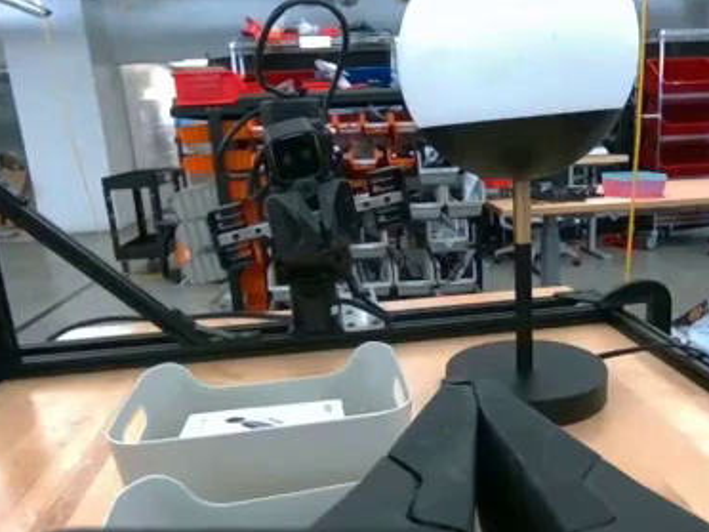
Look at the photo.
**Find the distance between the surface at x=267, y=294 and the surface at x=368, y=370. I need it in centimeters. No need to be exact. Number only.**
199

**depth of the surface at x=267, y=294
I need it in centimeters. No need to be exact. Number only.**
244

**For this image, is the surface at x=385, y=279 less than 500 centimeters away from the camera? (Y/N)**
Y

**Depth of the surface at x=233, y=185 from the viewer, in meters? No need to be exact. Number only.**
2.55

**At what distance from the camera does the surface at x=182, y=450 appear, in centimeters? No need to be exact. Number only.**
38

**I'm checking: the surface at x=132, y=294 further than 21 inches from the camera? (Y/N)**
Y

